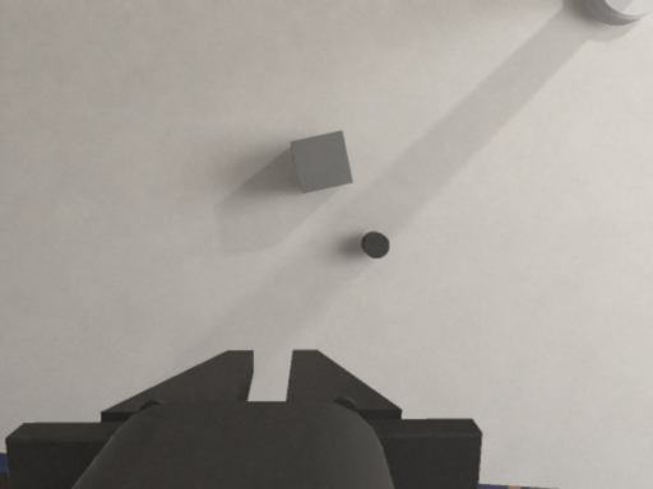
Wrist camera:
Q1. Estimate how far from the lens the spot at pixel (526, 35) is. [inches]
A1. 17 in

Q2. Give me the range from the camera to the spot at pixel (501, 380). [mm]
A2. 485 mm

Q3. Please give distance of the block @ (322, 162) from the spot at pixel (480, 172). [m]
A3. 0.18 m

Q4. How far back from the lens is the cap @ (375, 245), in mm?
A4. 431 mm

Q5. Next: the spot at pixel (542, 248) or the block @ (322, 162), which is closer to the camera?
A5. the block @ (322, 162)

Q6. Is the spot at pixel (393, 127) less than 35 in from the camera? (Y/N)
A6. Y

